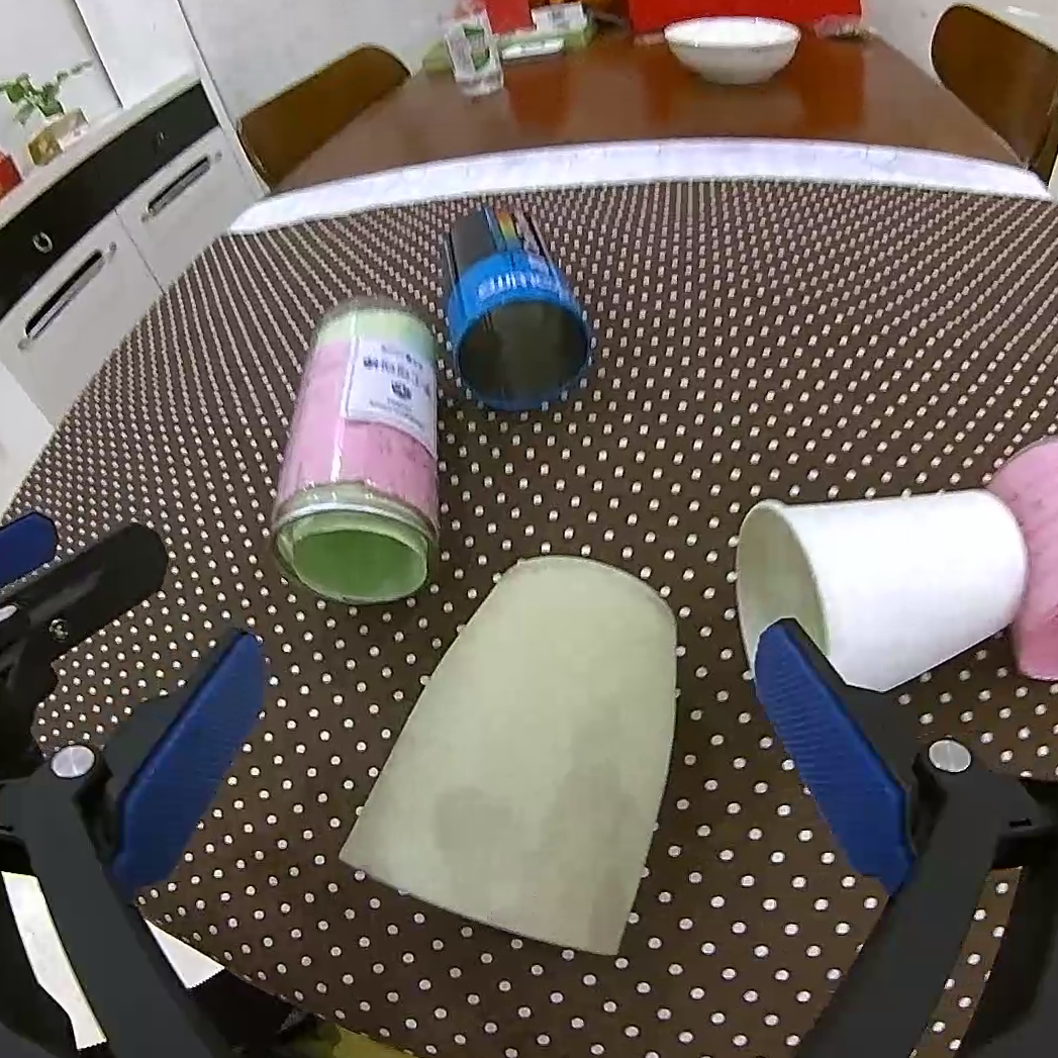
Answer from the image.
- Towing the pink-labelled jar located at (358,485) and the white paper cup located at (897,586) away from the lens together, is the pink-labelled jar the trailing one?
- no
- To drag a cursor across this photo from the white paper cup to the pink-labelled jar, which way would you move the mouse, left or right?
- left
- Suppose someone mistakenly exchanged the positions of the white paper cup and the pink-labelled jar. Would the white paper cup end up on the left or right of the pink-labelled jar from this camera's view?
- left
